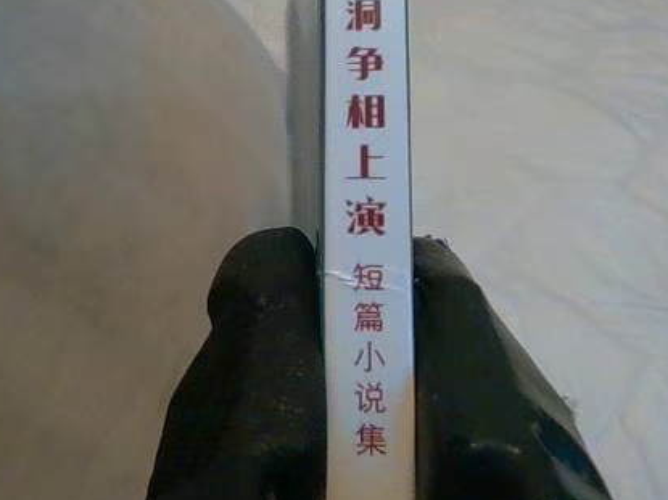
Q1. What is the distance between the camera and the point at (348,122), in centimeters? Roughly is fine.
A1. 7 centimeters

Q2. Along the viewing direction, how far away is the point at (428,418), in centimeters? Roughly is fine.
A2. 6 centimeters

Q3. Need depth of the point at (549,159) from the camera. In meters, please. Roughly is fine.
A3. 0.46 meters

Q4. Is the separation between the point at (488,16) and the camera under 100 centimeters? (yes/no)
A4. yes

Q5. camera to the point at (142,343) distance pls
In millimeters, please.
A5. 182 millimeters

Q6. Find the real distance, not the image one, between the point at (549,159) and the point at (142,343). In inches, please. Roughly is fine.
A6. 14 inches

